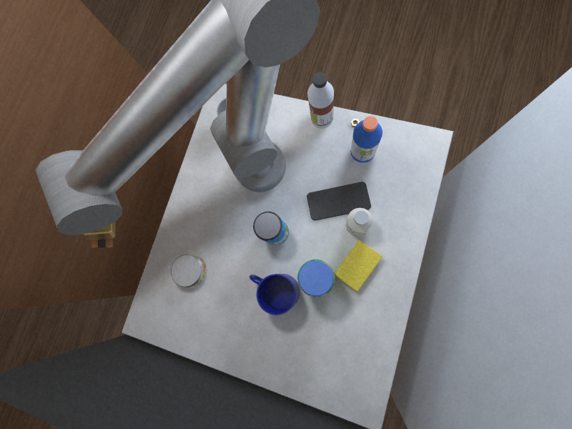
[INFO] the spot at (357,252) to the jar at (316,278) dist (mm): 154
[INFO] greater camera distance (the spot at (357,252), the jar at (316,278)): spot at (357,252)
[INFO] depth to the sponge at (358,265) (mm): 753
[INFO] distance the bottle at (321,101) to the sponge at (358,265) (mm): 390
